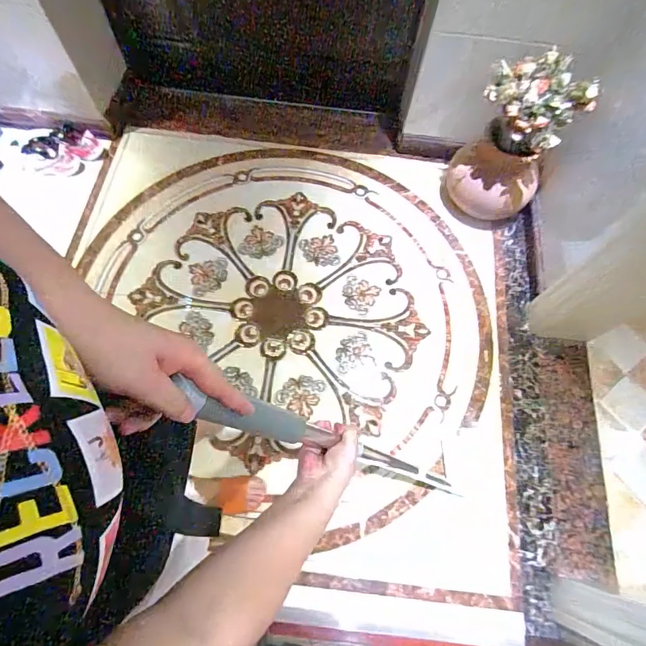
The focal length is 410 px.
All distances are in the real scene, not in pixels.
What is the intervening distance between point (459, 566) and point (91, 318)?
1310 millimetres

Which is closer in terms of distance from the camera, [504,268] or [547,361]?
[547,361]

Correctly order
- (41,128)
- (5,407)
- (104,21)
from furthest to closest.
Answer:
(41,128), (104,21), (5,407)

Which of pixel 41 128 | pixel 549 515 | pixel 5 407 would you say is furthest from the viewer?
pixel 41 128

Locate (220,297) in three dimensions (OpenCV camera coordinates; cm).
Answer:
(-37.3, -9.3, 150.6)

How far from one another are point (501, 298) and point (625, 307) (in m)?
0.411

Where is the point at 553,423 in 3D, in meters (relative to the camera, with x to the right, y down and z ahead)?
(0.762, 0.331, 1.365)

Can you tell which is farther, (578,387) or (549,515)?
(578,387)

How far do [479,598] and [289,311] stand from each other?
1.055 meters

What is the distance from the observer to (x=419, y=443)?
1.329 m

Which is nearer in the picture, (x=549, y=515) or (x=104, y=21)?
(x=549, y=515)

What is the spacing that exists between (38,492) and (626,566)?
1.572 meters

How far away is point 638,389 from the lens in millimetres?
1422

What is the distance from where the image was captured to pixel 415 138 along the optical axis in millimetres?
1751

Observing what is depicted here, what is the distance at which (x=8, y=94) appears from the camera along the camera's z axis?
6.018 ft

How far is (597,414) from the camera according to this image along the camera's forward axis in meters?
1.420

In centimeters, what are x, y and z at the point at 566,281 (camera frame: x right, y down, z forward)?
(88.3, -15.0, 149.9)

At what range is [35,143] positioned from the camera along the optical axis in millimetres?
1612

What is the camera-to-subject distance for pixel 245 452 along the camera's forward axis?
4.226 ft

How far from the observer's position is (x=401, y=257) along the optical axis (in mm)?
1605

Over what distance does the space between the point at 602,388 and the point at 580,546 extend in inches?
20.72

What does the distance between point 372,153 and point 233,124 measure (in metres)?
0.630

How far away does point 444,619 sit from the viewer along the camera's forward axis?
1.122m
